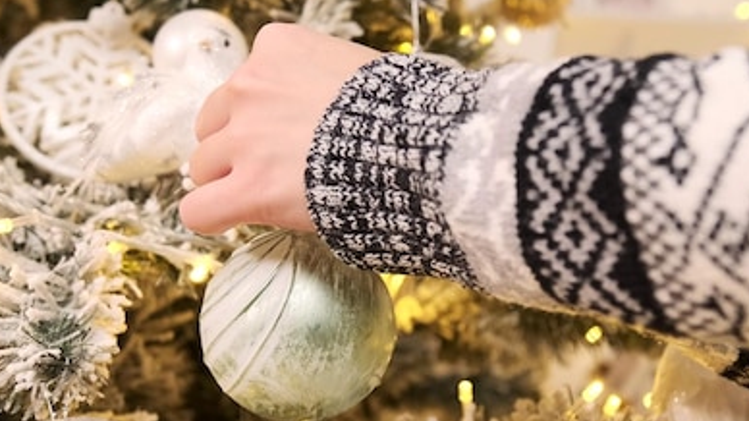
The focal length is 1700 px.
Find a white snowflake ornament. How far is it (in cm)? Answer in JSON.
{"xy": [66, 85], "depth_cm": 85.2}
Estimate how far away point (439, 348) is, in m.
0.99
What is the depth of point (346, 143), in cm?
61.7
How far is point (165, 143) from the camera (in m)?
0.76
